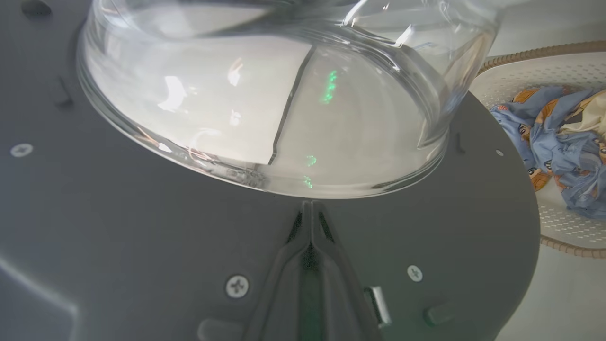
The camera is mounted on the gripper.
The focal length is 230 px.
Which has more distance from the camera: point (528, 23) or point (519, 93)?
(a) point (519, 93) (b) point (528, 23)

a

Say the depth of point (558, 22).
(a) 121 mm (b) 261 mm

b

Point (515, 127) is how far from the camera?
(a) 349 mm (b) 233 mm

a

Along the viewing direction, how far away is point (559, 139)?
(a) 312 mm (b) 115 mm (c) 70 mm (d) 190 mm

a

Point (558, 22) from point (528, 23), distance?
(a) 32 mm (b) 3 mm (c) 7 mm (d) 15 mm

a

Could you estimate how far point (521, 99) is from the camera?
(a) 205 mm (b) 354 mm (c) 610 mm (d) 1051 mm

b

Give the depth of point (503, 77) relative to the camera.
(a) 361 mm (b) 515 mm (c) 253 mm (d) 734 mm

a

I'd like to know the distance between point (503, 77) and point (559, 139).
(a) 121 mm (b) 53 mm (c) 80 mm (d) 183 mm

a

